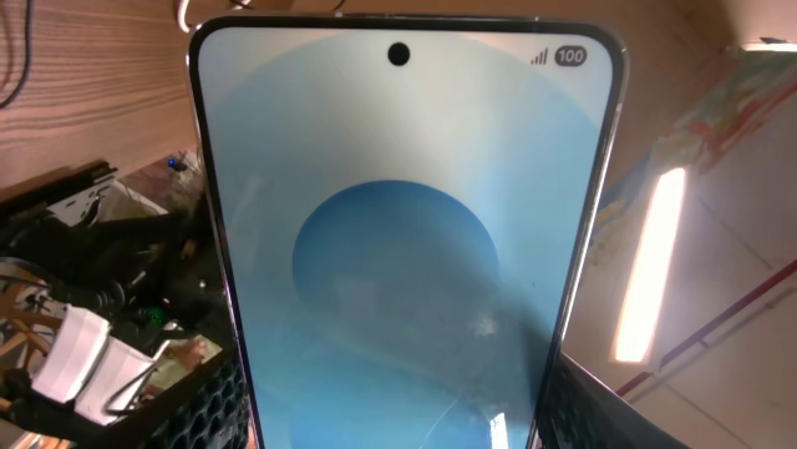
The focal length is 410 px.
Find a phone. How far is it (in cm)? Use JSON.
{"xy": [405, 132], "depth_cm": 6.6}
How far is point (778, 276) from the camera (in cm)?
203.4
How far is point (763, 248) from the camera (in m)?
2.143
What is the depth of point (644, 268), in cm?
194.9
